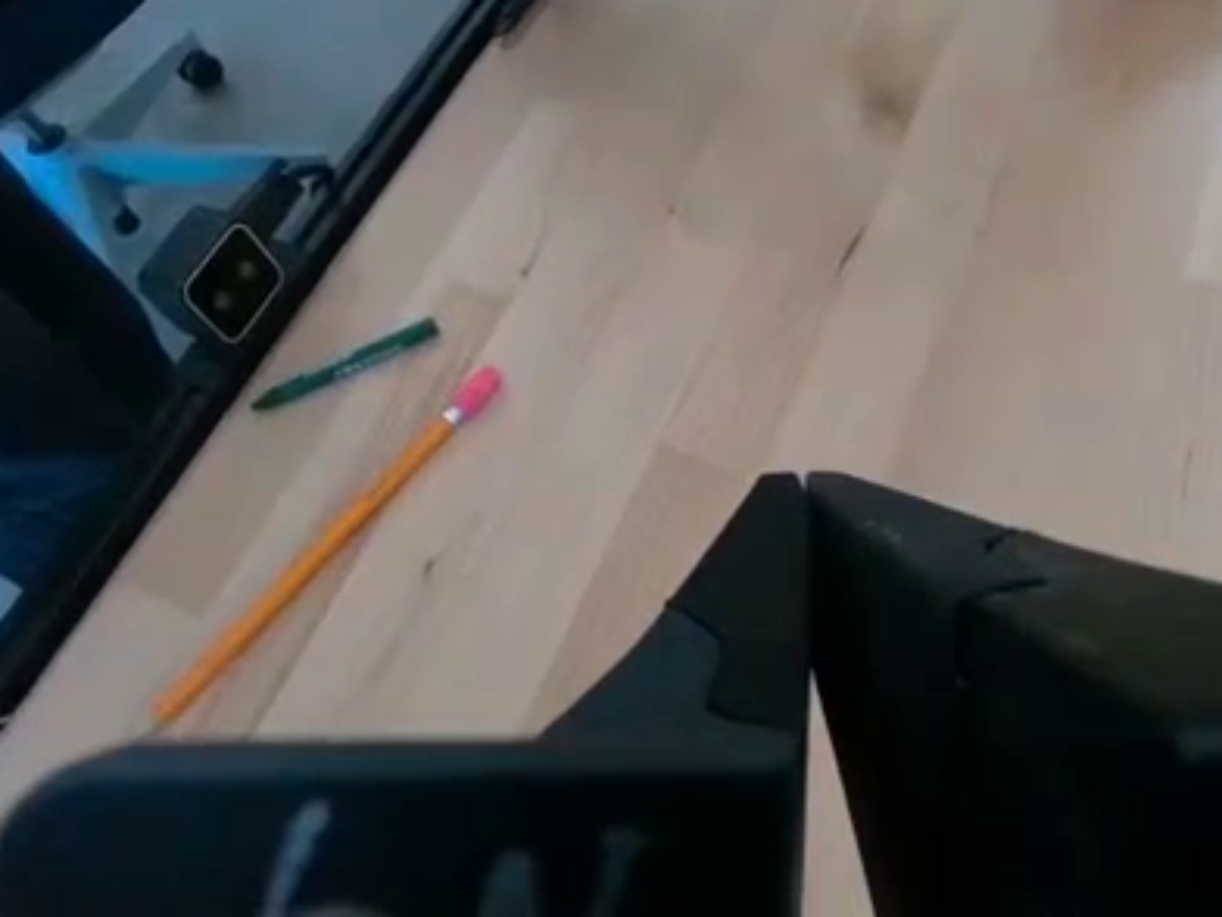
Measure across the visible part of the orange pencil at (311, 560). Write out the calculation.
Physical size ≈ 18.9 cm
Endpoints: (157, 717), (496, 373)
Size in pixels = sqrt((496 - 157)^2 + (717 - 373)^2) = 483 px
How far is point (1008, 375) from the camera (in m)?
0.441
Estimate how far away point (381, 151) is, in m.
0.526
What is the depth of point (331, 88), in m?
1.663
